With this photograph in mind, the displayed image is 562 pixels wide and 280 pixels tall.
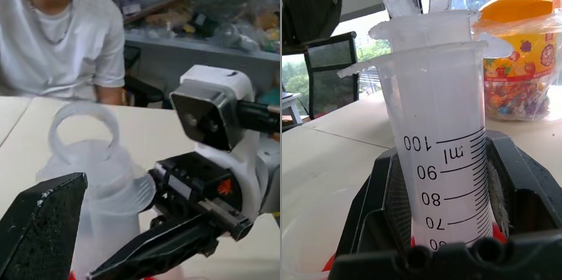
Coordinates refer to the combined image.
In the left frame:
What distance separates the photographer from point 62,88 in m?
0.930

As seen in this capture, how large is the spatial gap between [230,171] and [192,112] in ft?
0.164

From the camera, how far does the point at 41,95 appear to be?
0.936m

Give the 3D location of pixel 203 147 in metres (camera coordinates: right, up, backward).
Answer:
(0.046, -0.006, -0.232)

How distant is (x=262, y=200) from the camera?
0.235 meters

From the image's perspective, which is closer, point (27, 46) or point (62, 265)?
point (62, 265)

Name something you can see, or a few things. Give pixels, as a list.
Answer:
- plunger ring [85,124]

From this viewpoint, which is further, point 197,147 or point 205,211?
point 197,147

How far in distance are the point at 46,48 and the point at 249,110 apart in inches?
31.86

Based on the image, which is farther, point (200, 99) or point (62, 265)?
point (200, 99)

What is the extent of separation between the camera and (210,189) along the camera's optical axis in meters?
0.193

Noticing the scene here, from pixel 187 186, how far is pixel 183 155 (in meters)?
0.037

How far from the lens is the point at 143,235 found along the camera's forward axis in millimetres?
173

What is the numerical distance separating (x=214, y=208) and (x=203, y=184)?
0.052 ft

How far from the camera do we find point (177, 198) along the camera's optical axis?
20.6 centimetres

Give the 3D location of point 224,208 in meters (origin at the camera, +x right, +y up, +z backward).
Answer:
(0.050, -0.041, -0.189)

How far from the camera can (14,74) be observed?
2.965ft

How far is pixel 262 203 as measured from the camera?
24.0 cm
